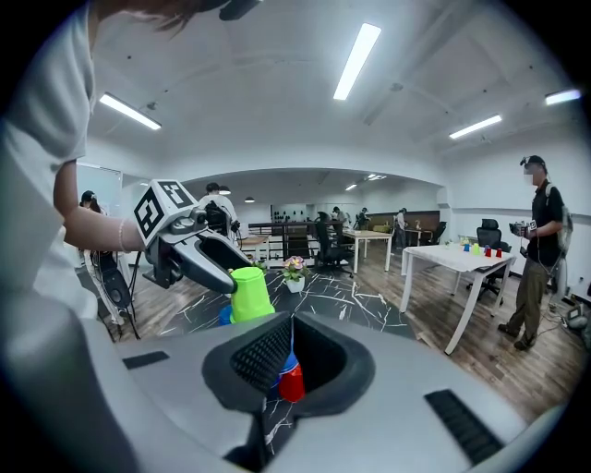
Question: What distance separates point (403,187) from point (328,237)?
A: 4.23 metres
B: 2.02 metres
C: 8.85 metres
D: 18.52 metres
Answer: A

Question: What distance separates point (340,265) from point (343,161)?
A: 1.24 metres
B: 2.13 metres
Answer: B

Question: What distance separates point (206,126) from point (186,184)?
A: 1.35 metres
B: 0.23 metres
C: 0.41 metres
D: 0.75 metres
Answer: A

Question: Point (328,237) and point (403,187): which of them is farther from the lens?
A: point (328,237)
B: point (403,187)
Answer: B

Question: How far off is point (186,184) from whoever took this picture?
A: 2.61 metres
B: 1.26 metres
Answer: A

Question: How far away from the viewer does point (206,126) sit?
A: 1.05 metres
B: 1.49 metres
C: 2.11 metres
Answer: C

